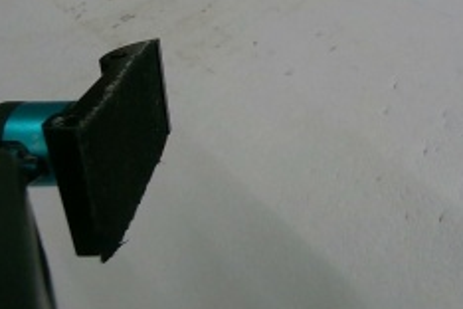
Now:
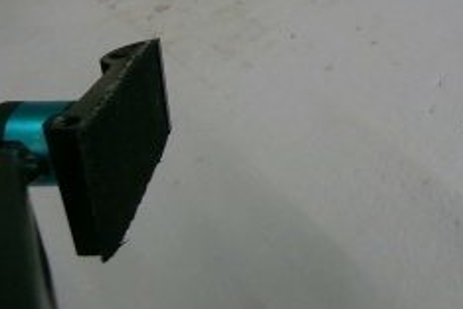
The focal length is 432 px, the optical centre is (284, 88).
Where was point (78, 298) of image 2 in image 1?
hidden
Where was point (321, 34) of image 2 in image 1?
[283, 40]
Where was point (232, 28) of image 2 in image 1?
[196, 36]
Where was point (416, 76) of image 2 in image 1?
[373, 79]
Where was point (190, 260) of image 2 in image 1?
[150, 260]
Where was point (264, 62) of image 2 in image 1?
[226, 68]
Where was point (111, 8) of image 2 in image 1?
[77, 18]
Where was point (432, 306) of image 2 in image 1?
[381, 295]
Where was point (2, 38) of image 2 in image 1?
out of view
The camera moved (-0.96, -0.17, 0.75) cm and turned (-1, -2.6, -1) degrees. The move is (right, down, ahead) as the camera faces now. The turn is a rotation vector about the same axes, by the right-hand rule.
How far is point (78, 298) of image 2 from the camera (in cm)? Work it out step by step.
Match in image 1: hidden, so can't triangulate
Depth ≈ 14.4 cm
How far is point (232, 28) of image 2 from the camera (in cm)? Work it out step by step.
Match in image 1: (196, 36)
Lens distortion: small
Corrected for the turn = (196, 36) rotated by (1, 2.6, 1) degrees = (217, 27)
Parallax in x = 217 − 232 = -15 px
Pixels from centre = 217 − 284 = -67 px
Depth = (focal length × move right − pixels from centre × move ahead) ÷ parallax = (432 × (-0.96) − (-67) × 0.75) ÷ (-15) = (-414.72 − (-50.25)) ÷ (-15) = -364.47 ÷ (-15) = 24.3 cm
